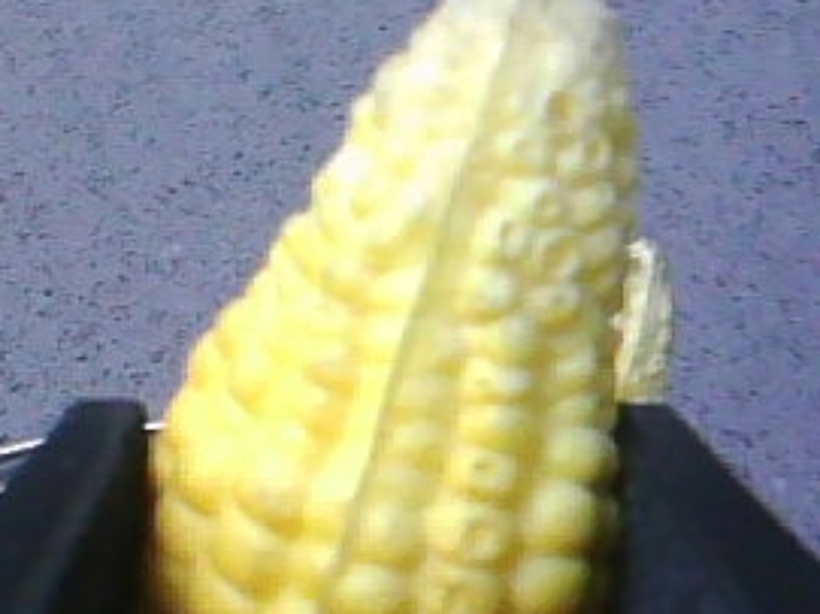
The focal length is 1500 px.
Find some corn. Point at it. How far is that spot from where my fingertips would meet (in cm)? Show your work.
Where the fingertips would meet: at (383, 515), depth ≈ 12.0 cm
Corn: at (373, 597), depth ≈ 10.4 cm
Ahead = object depth − fingertip depth = 10.4 − 12.0 = -1.6 cm
Right of the fingertips ≈ -0.1 cm
Down from the fingertips ≈ 0.1 cm
Distance = √(ahead² + right² + down²) = √((-1.6)² + (-0.1)² + 0.1²) = 1.6 cm
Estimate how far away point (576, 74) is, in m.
0.11
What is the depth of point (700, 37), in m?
0.56
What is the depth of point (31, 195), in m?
0.53
